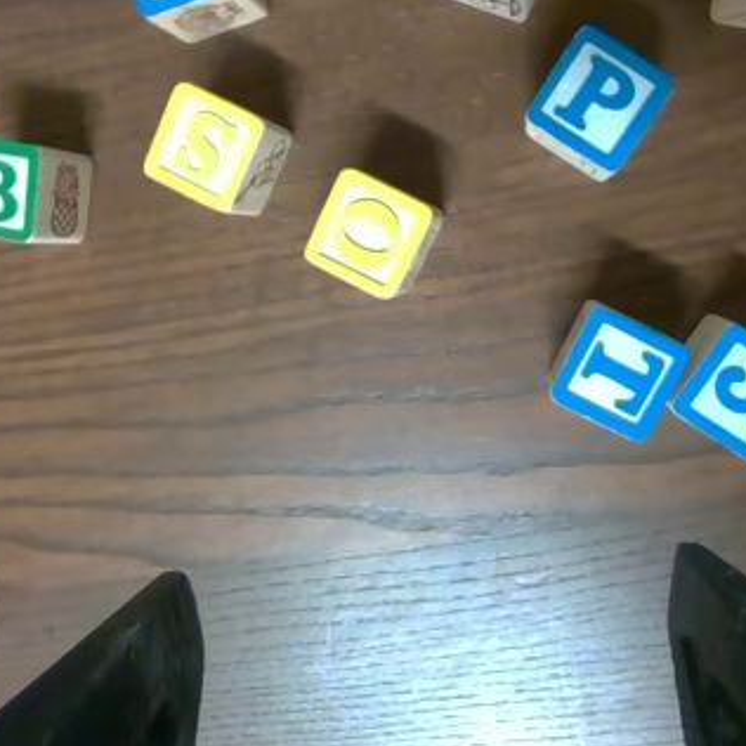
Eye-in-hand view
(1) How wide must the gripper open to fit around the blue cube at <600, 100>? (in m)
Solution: 0.030 m
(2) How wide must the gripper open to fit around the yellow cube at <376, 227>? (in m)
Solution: 0.033 m
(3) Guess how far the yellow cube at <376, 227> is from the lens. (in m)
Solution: 0.220 m
